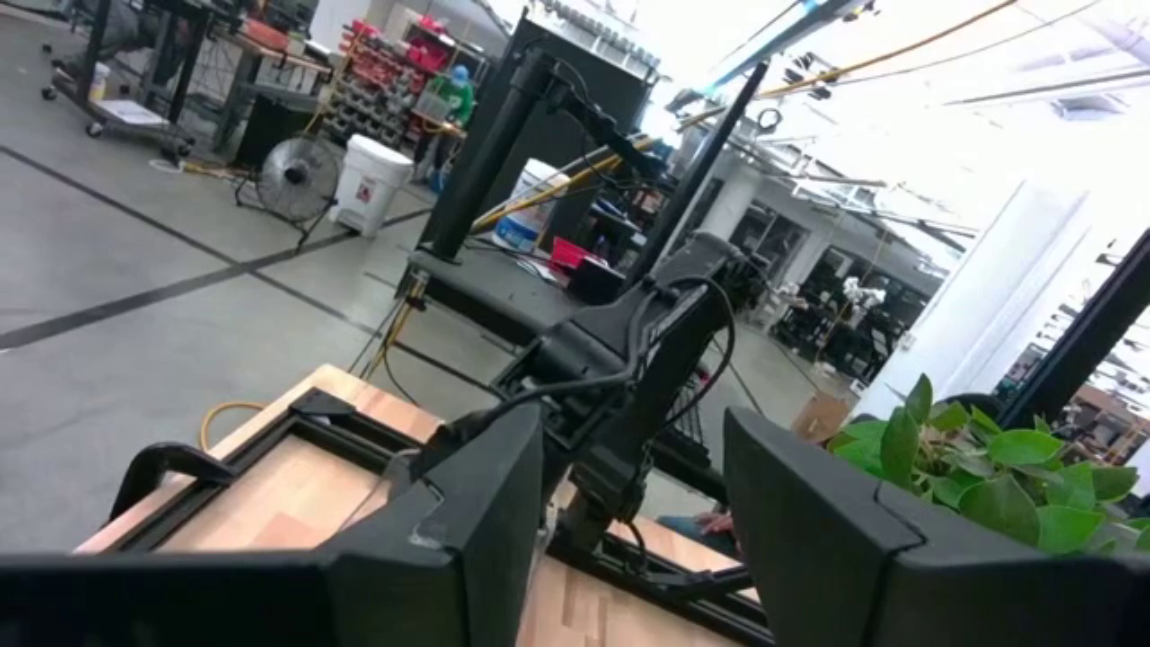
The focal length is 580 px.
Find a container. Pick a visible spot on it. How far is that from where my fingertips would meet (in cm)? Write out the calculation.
Where the fingertips would meet: pixel (634, 431), depth ≈ 11.0 cm
Container: pixel (378, 169), depth ≈ 363.3 cm
Forward = object depth − fingertip depth = 363.3 − 11.0 = 352.3 cm
Right of the fingertips ≈ -127.3 cm
Down from the fingertips ≈ -101.7 cm
Total distance = √(forward² + right² + down²) = √(352.3² + (-127.3)² + (-101.7)²) = 388.2 cm
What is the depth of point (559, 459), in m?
0.399
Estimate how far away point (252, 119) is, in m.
3.571
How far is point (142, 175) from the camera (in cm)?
317.8
